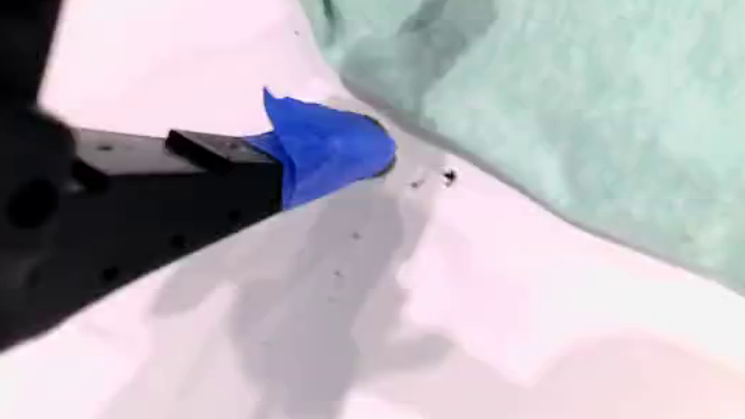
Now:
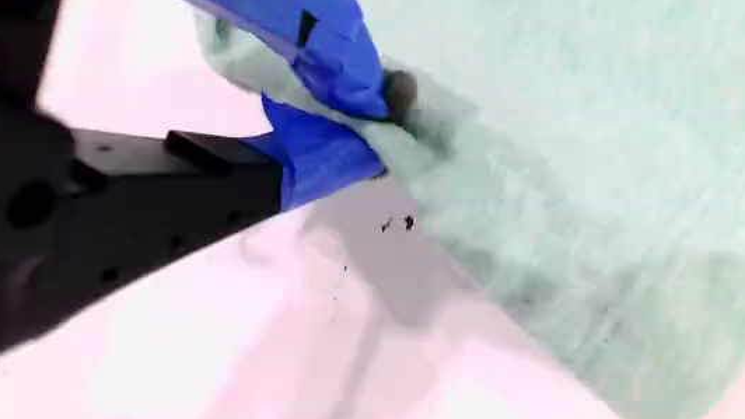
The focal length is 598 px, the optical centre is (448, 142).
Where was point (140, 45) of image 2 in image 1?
[96, 37]
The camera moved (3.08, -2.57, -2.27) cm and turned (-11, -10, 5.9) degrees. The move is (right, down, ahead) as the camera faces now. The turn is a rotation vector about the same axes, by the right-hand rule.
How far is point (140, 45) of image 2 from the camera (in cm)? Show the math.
In image 1: (96, 37)
Lens distortion: too large to triangulate
Depth ≈ 22.3 cm
